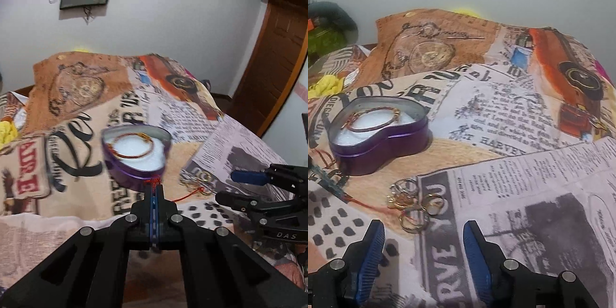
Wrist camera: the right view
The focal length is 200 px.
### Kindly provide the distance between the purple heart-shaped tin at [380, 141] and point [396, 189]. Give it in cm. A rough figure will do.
Roughly 4 cm.

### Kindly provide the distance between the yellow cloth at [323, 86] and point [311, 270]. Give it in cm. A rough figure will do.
Roughly 58 cm.

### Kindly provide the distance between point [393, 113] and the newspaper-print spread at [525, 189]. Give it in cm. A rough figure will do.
Roughly 15 cm.

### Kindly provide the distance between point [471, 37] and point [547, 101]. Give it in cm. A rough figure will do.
Roughly 36 cm.

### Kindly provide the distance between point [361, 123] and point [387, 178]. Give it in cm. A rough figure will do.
Roughly 7 cm.

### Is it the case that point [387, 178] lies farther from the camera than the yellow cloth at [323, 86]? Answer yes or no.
No.

